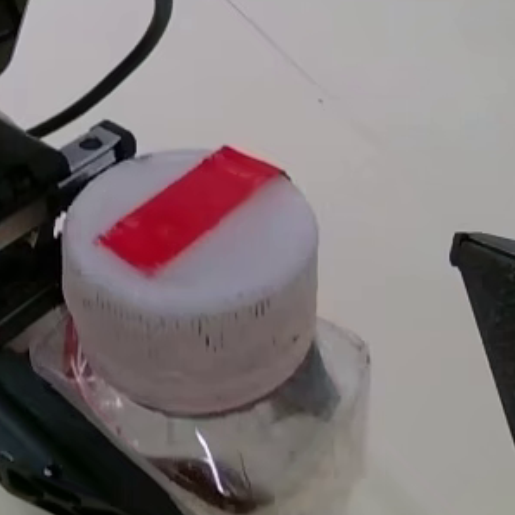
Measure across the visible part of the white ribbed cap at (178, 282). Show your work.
Real size: about 3.9 cm
Endpoints: (64, 282), (315, 282)
Size in the image = 315 - 64 = 251 px
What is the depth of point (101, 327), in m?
0.103
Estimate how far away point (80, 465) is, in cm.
11.6
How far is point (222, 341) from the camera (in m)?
0.096
